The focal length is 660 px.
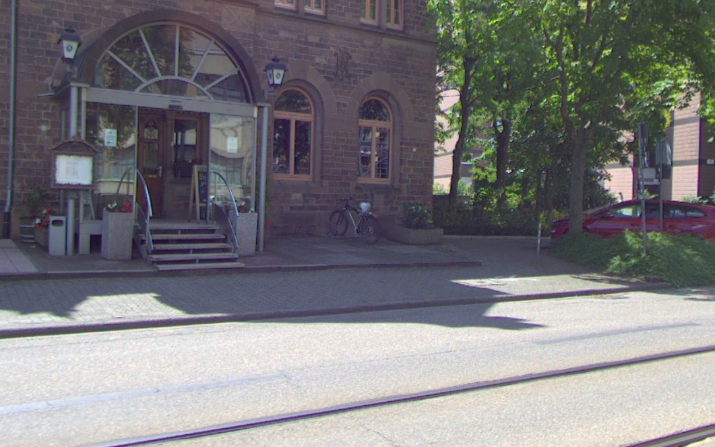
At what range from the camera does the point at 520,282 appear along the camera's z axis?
12297mm

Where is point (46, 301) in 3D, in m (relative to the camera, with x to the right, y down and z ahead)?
(-3.89, 0.94, 8.06)

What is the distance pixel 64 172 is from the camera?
35.9ft

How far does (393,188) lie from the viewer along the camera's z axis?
59.7 feet

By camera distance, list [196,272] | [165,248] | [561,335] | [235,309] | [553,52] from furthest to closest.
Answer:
[553,52] → [165,248] → [196,272] → [235,309] → [561,335]

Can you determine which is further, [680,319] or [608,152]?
[608,152]

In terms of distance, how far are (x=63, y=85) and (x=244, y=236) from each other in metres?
4.19

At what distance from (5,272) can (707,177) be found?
153 ft

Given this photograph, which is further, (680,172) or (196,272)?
(680,172)

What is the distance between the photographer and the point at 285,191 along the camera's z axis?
1629 centimetres

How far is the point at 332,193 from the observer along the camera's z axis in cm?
1669

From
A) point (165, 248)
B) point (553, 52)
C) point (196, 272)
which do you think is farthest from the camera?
point (553, 52)

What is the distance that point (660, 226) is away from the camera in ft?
59.7

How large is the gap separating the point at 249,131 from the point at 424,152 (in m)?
5.47

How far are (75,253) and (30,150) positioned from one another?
2957mm

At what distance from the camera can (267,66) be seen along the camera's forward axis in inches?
504

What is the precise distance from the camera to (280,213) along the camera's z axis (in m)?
16.2

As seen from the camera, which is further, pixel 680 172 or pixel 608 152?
pixel 680 172

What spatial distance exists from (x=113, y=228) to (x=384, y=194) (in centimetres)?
863

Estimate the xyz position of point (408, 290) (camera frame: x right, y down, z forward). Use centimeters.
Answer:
(78, 101, 1057)

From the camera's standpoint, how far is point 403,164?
60.0ft

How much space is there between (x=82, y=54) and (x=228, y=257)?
4.18m

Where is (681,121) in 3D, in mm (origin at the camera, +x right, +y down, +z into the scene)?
(22125, -6766, 47023)
